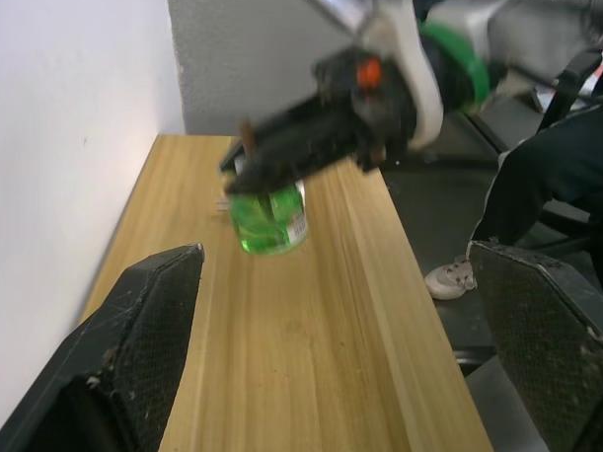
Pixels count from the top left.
Operator: What distance separates the spot at pixel <178, 113> from the camera in cm?
Robot: around 61.3 centimetres
Operator: I want the depth gap: how far behind the bottle at <269, 218> is the spot at pixel <440, 368> in cm?
Robot: around 6.7 centimetres
Operator: Tell me which of the spot at pixel <338, 127> and the spot at pixel <578, 149> is more distant from the lens.
Robot: the spot at pixel <578, 149>
Operator: What is the depth value of the spot at pixel <444, 284> in cm?
Robot: around 106.0 centimetres
